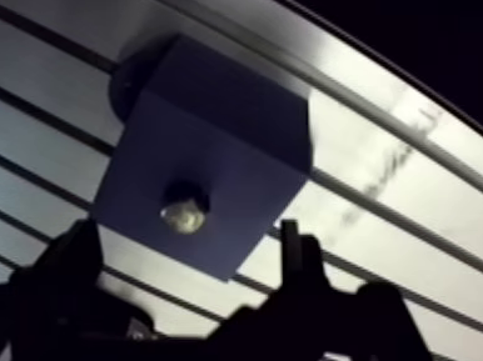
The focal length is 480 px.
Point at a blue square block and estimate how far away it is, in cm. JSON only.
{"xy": [218, 125], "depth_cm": 18.3}
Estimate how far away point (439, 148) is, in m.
0.27
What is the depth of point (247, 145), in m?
0.18
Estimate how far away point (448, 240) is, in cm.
29.7
